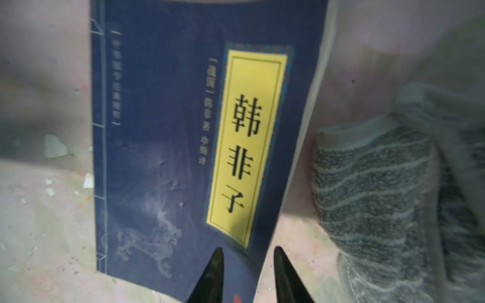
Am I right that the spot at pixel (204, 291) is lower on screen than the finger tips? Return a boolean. true
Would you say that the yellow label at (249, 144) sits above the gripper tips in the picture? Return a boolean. true
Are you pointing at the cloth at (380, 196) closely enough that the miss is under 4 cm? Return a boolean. false
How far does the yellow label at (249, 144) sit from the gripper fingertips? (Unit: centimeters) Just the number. 5.6
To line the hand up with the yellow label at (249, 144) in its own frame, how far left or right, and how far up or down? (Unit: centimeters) left by 0.1; up by 4.8
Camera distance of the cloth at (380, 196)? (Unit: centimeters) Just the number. 9.4
